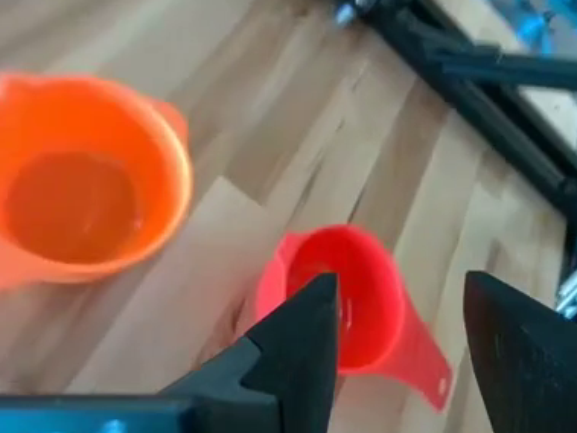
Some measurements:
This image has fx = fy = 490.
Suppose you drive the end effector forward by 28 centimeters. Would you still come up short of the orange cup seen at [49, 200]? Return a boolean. false
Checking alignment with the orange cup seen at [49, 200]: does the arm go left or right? left
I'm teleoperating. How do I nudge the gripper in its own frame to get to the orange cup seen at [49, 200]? left: 16.1 centimeters / down: 2.0 centimeters / forward: 12.6 centimeters
